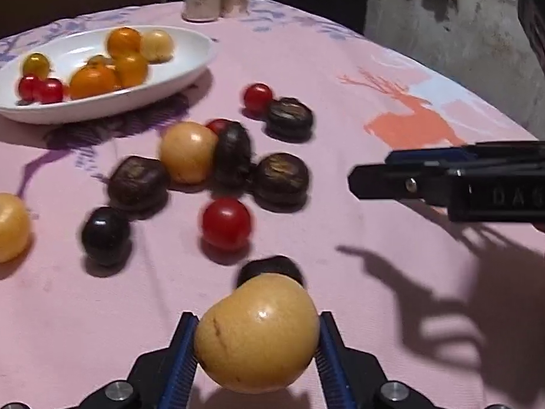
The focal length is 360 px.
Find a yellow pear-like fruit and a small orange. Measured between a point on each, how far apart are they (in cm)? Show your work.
Yellow pear-like fruit: pixel (255, 341), depth ~ 9.7 cm
Small orange: pixel (124, 40), depth ~ 36.5 cm
Gap across the image ~ 30.0 cm
Depth gap = 36.5 - 9.7 = 26.8 cm
Total distance = sqrt(gap across the image**2 + depth gap**2) = sqrt(30.0**2 + 26.8**2) = 40.2 cm
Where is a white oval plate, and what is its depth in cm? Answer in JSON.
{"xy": [69, 54], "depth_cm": 38.8}
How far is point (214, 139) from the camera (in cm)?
22.7
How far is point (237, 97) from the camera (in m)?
0.345
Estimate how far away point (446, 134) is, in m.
0.338
